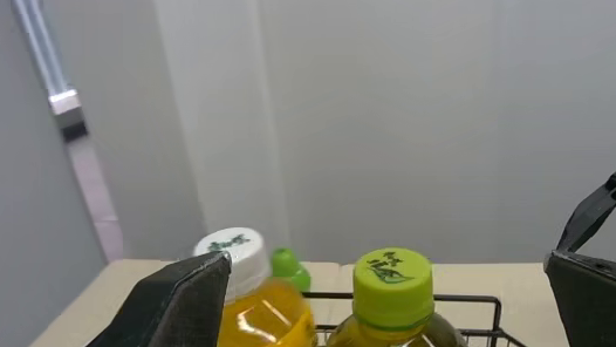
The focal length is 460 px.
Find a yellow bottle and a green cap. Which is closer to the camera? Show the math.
Yellow bottle: at (268, 337), depth ≈ 19.6 cm
Green cap: at (392, 290), depth ≈ 16.4 cm
Comparison: 16.4 < 19.6
Closer to the camera: green cap
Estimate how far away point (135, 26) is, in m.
0.701
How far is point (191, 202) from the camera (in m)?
0.822
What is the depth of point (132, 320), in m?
0.068
